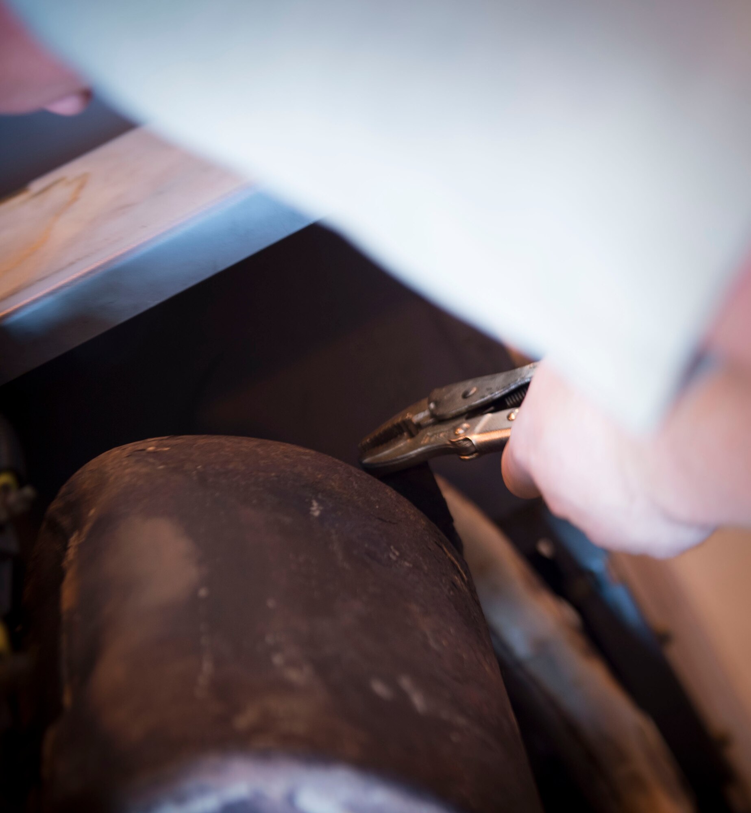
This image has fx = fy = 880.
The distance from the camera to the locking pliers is 46.7 centimetres.
